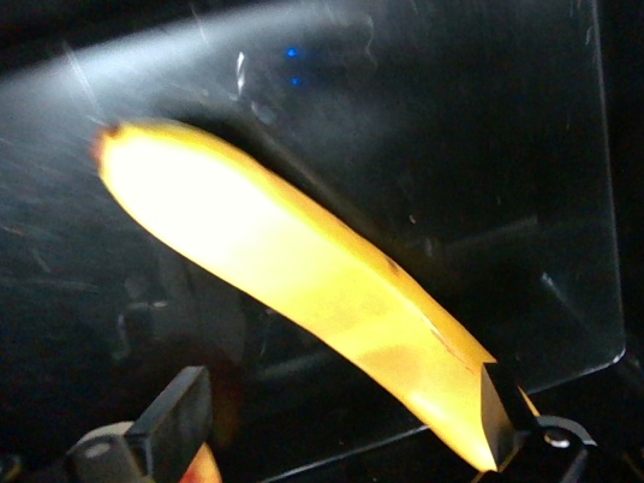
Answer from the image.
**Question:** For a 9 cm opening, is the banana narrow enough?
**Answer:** Yes.

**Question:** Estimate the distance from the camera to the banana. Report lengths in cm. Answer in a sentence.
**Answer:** The banana lies at roughly 16.1 cm from the camera.

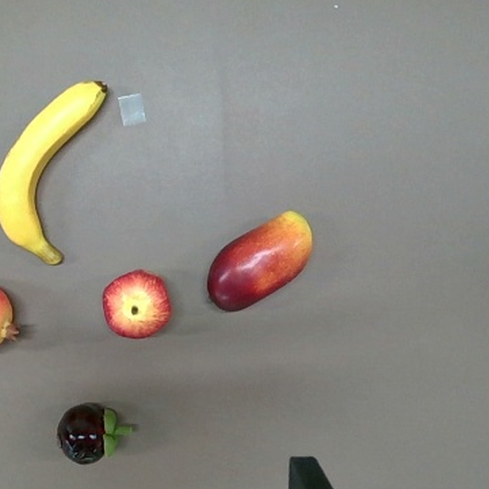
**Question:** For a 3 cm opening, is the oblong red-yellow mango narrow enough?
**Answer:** No.

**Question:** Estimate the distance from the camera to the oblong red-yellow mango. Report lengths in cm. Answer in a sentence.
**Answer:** The oblong red-yellow mango lies at roughly 50.2 cm from the camera.

